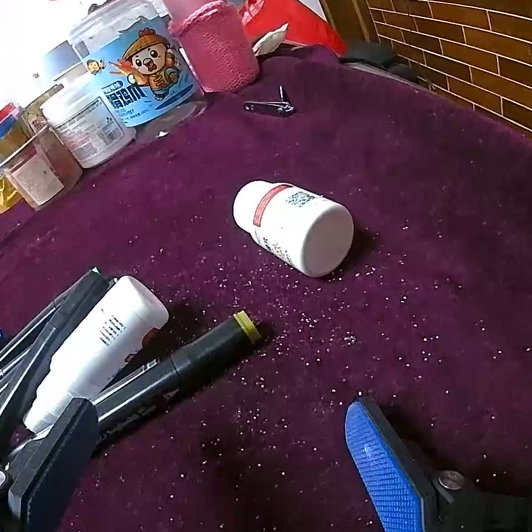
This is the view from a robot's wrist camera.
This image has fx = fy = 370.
* **the yellow-tipped marker or the blue-labelled tub farther away:** the blue-labelled tub
* **the small red-banded white bottle width estimate:** 0.032m
* **depth order the small red-banded white bottle vs the pink-sleeved flask - farther:** the pink-sleeved flask
